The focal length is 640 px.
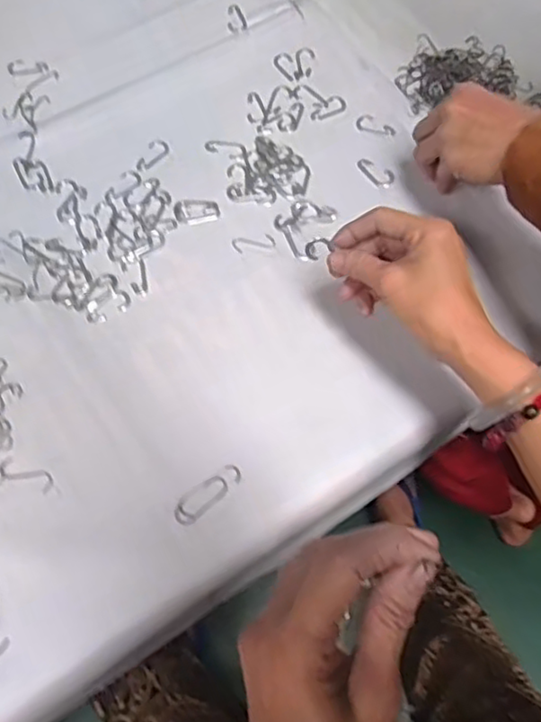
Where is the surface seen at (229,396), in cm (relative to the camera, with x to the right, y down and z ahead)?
(-3.1, 2.6, 48.3)

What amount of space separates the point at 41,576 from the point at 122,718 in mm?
220

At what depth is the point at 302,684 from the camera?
232mm

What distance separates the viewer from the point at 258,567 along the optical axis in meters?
0.450

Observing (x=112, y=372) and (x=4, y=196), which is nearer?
(x=112, y=372)

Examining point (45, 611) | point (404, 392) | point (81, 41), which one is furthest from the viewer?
point (81, 41)

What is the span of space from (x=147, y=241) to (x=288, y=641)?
37.6 cm

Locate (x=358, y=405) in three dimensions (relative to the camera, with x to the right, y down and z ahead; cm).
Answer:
(6.5, 3.3, 47.6)

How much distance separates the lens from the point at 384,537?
24.8 centimetres

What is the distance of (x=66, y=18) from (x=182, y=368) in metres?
0.389

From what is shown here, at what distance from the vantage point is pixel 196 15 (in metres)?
0.633

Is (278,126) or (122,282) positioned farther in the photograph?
(278,126)

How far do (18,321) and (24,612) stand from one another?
215 mm

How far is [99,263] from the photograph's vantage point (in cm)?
52.7

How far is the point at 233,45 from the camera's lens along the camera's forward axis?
0.622m

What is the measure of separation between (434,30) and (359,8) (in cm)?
7.8

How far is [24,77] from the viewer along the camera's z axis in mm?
600

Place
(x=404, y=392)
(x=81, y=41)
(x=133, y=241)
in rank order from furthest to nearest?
(x=81, y=41)
(x=133, y=241)
(x=404, y=392)

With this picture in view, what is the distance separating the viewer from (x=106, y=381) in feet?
1.609

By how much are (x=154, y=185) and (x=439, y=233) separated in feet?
0.873

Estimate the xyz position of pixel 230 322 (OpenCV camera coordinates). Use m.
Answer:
(-0.031, -0.030, 0.509)

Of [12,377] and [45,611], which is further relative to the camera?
[12,377]

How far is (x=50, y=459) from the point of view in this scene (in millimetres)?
465
